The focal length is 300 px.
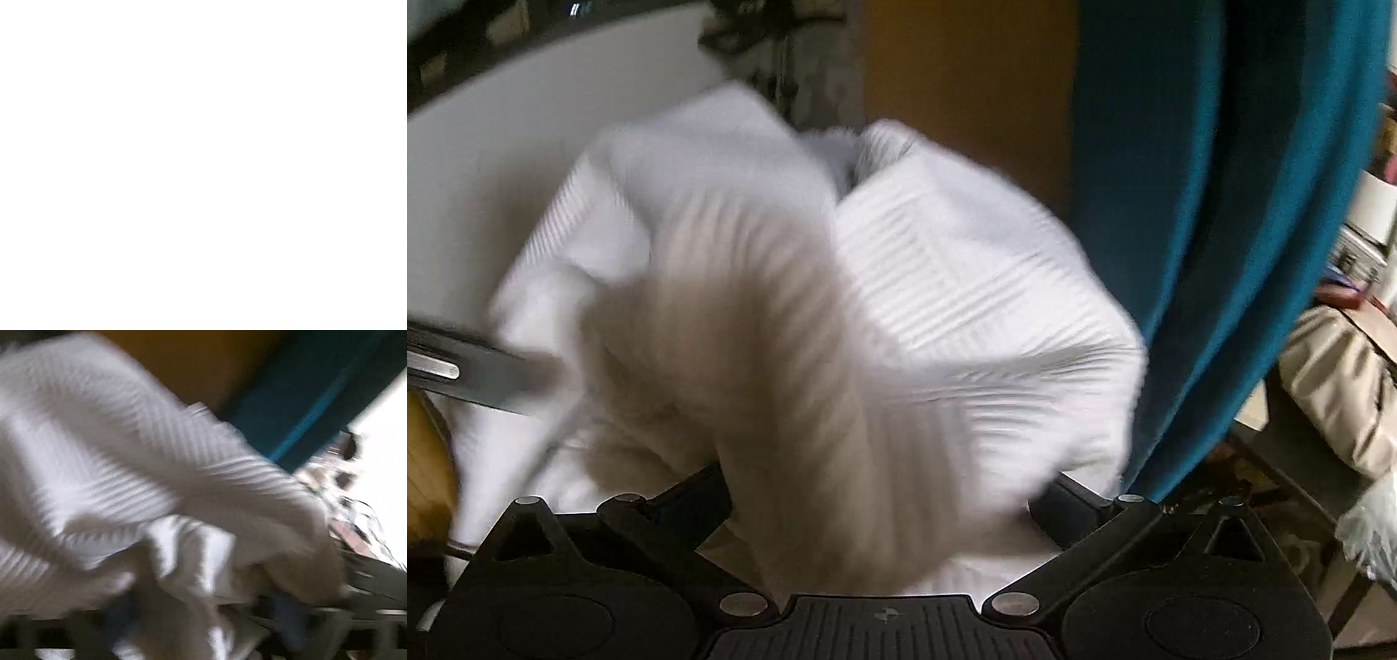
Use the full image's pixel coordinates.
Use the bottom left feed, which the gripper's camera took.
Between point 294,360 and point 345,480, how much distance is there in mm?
898

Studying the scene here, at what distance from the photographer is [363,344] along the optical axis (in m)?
0.302

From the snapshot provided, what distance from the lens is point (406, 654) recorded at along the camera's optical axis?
0.056m

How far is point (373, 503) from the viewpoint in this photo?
3.882 feet

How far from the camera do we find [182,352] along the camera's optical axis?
380 mm

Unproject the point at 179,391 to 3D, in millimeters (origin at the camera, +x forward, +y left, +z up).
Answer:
(413, 34, 149)

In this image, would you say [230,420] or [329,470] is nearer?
[230,420]

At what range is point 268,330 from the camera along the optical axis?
0.350 m

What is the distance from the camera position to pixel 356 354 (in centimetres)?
31.2

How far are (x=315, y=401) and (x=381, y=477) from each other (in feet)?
3.294

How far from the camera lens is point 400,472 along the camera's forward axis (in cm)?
113.2

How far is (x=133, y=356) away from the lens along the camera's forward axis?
385 millimetres

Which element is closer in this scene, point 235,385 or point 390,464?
point 235,385

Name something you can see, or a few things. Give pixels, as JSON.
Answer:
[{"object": "white ribbed garment", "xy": [56, 466]}]

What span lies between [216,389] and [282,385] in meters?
0.092

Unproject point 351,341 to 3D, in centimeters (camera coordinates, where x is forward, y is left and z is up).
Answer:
(30.6, -18.1, 19.7)

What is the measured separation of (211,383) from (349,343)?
19.5cm

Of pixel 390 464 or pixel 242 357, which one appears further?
pixel 390 464
